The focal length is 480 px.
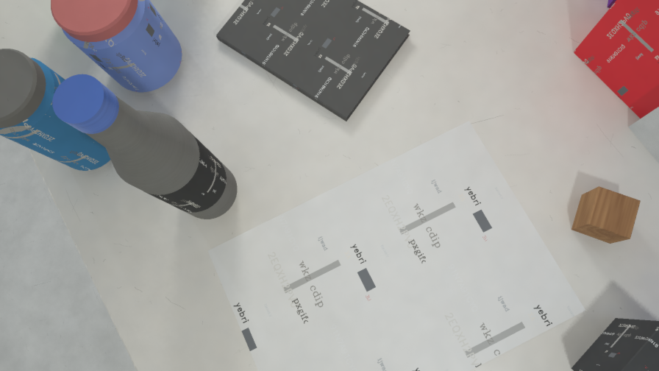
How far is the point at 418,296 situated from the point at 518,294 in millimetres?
94

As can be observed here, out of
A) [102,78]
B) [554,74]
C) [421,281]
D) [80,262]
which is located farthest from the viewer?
[80,262]

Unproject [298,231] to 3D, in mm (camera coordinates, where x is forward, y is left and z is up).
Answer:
(475, 30, -46)

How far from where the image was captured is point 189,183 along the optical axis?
0.377 metres

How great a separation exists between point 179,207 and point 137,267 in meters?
0.103

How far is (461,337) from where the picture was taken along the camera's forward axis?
17.32 inches

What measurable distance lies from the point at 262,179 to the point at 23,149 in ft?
3.260

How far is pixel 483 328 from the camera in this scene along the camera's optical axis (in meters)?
0.440

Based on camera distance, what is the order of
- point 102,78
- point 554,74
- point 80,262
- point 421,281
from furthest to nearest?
point 80,262 > point 102,78 > point 554,74 > point 421,281

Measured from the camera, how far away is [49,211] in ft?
3.763

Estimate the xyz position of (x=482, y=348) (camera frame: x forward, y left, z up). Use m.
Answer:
(0.436, -0.140, -0.150)

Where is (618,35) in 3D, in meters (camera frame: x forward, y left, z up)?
(0.433, -0.264, 0.137)

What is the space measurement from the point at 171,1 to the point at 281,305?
36.7 centimetres

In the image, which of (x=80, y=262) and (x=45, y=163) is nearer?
(x=45, y=163)

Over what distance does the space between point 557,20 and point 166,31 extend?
41.2 centimetres

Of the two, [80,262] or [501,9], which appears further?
[80,262]

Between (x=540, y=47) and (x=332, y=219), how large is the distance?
285 millimetres

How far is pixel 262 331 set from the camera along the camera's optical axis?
17.89 inches

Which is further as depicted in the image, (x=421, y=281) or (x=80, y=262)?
(x=80, y=262)

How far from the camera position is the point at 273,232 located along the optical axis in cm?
47.6

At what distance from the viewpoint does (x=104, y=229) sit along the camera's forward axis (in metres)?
0.490

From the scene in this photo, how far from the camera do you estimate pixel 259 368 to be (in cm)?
44.7

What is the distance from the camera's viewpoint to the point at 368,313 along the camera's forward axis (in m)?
0.451
